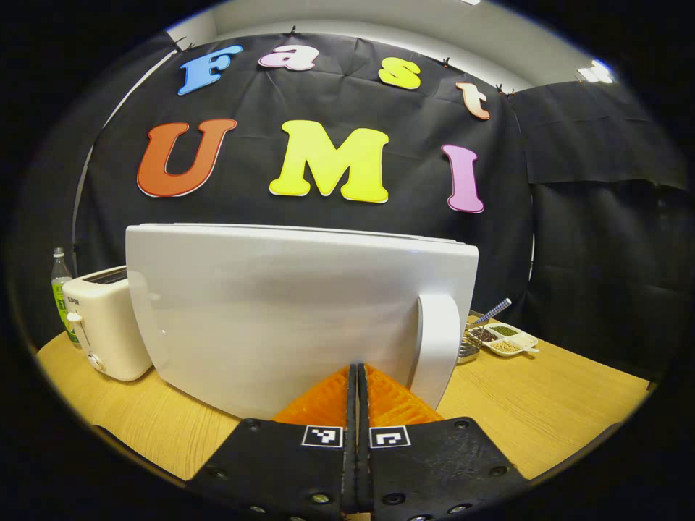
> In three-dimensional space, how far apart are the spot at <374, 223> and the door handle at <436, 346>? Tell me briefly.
Around 22.9 inches.
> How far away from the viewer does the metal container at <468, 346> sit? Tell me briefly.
I'd say 14.7 inches.
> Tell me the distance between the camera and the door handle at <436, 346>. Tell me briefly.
It's about 4.8 inches away.
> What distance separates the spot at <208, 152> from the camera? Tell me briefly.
About 20.2 inches from the camera.
